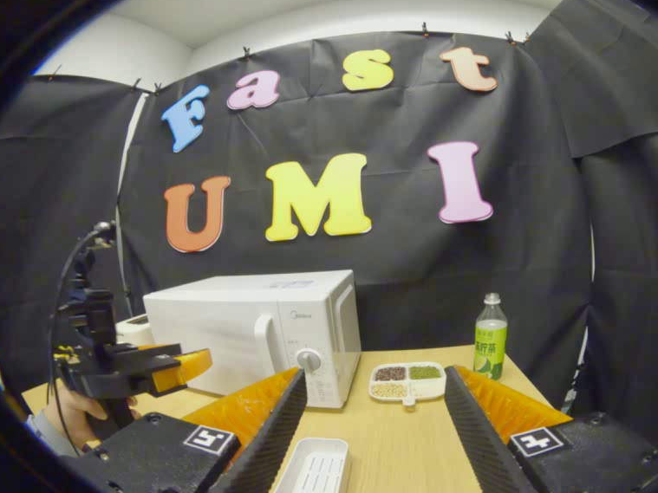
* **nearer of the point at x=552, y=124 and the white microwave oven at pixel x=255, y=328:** The white microwave oven at pixel x=255, y=328
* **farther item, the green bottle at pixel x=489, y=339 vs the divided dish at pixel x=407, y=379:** The divided dish
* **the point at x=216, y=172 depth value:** 93 cm
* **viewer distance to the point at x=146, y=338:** 50 cm
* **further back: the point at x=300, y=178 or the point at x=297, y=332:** The point at x=300, y=178
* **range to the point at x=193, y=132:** 94 cm
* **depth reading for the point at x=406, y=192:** 75 cm
